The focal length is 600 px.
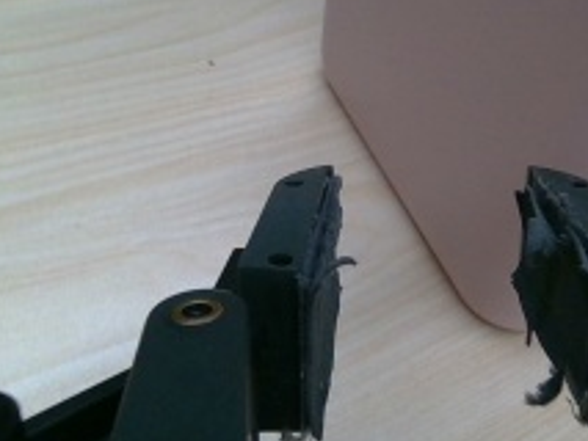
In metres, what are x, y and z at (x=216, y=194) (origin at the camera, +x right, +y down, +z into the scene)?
(-0.026, -0.009, 0.211)

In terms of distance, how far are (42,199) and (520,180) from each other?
15.0cm

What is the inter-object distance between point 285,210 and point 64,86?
0.175 meters

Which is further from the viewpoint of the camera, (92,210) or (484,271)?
(92,210)

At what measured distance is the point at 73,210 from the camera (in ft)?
0.668

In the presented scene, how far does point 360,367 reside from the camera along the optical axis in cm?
17.7

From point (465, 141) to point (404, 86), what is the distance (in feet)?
0.109

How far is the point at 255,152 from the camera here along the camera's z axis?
0.223 metres

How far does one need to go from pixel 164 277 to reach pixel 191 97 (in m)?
0.080

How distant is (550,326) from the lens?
0.291 ft

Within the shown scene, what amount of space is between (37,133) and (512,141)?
16.3 cm

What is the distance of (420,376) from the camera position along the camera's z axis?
0.576 feet

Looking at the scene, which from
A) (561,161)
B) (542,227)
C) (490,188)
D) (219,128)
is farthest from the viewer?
(219,128)

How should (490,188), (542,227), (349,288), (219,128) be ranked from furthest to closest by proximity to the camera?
(219,128) > (349,288) > (490,188) > (542,227)

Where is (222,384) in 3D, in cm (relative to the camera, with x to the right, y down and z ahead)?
(-0.7, 1.6, 6.3)

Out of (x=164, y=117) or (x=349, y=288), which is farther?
(x=164, y=117)

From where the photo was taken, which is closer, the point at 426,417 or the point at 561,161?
the point at 561,161

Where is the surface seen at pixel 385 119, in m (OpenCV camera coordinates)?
(0.032, -0.035, 0.206)

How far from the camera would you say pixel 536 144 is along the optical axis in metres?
0.134

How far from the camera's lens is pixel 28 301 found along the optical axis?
184mm

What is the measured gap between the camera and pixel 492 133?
155mm

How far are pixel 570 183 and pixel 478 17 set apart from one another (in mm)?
66

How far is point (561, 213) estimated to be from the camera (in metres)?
0.087
